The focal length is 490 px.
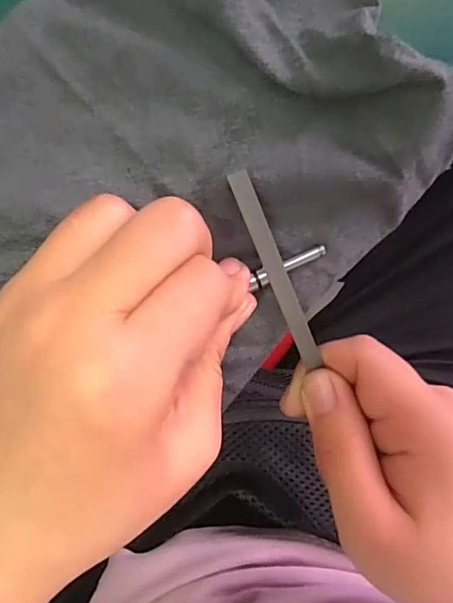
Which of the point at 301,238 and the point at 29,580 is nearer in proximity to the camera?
the point at 29,580

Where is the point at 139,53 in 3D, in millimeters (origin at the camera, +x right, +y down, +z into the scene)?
(-29, -83, 156)

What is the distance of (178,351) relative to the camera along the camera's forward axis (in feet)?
0.401

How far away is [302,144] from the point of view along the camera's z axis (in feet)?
0.533

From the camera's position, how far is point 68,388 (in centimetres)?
11.4

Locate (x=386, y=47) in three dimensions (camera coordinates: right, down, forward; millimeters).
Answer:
(51, -81, 148)

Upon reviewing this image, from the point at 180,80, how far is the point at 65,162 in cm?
4.8

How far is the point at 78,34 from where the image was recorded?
152 mm

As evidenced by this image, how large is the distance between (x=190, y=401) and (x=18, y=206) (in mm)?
86

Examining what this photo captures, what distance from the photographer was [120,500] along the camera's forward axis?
0.128 metres

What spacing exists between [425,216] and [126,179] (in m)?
0.343

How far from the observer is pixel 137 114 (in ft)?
0.533

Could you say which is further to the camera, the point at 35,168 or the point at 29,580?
the point at 35,168

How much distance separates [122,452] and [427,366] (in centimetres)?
37.0

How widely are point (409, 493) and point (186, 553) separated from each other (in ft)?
0.567

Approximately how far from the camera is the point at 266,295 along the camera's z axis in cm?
17.7

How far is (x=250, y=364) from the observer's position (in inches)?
7.22

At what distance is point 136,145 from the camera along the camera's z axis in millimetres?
165

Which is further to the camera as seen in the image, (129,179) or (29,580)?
(129,179)

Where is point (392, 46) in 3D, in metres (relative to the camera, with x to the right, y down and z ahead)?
(0.053, -0.081, 0.148)

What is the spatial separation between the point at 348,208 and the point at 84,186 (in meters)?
0.094
